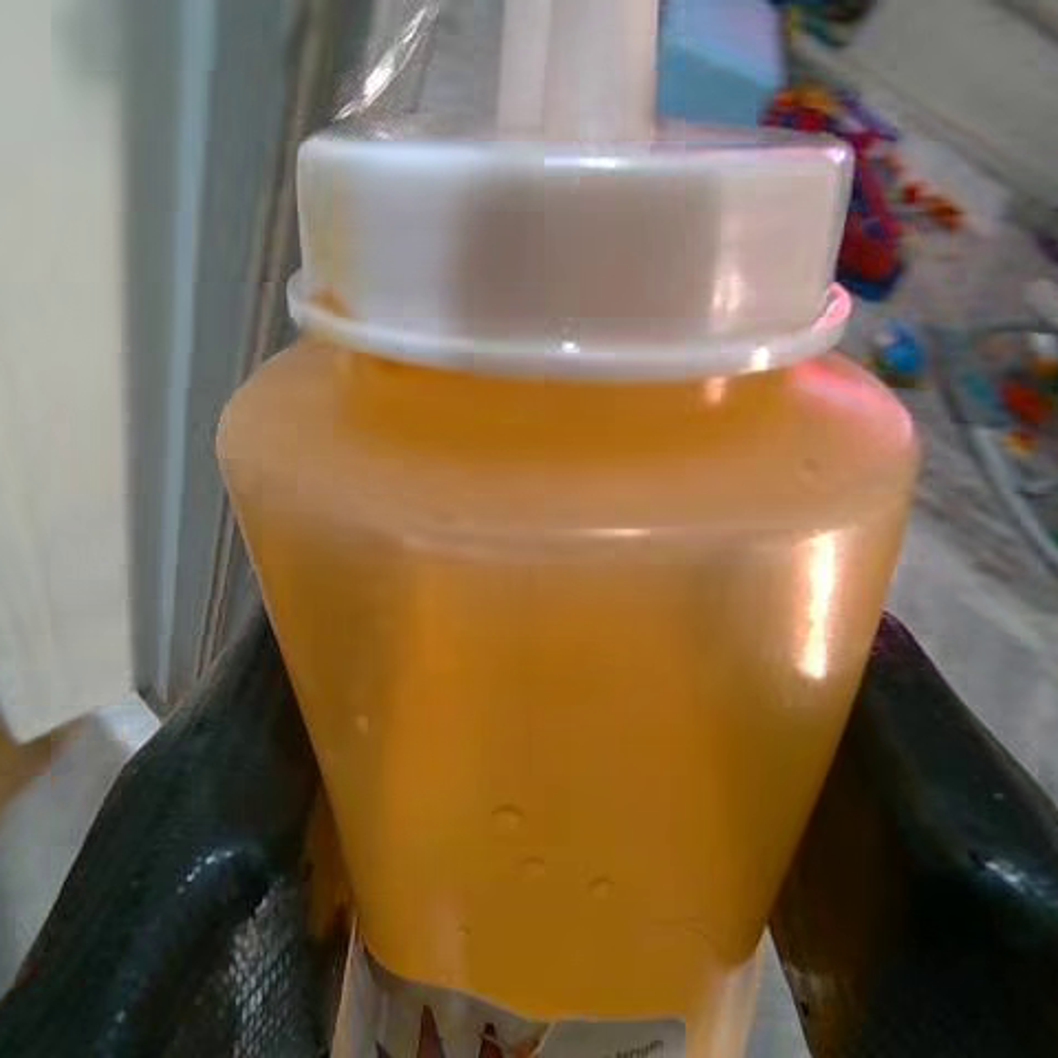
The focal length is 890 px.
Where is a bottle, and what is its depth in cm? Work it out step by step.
Position in the image: (541, 783)
Edges: (243, 529), (902, 529)
Size in pixels = 902 − 243 = 659 px
Real size ≈ 4.4 cm
Depth = focal length × real size ÷ size in pixels = 890 × 4.4 ÷ 659 = 5.9 cm
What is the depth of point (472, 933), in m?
0.066
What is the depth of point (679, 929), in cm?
6.6
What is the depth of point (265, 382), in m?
0.065
